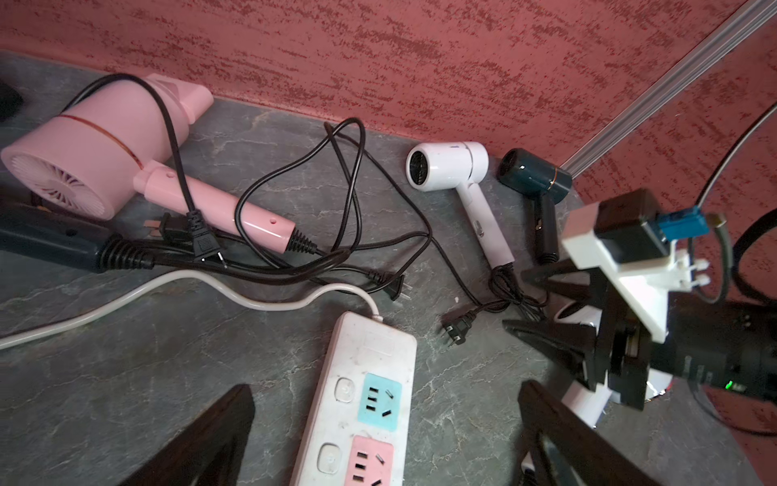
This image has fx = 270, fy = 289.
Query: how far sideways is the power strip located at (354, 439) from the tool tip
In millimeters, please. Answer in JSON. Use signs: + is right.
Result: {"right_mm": -23}
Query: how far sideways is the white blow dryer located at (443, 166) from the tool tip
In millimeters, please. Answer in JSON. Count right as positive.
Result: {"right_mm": 82}
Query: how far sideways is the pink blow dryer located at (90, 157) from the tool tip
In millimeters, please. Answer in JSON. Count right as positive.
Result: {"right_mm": -220}
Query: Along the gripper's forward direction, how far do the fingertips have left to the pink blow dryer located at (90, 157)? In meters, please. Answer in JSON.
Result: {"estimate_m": 0.145}
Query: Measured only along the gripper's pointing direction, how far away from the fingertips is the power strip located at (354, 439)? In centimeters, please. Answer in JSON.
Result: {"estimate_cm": 5.8}
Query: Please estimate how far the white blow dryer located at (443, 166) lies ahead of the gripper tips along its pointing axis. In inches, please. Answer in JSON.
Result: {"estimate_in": 12.8}
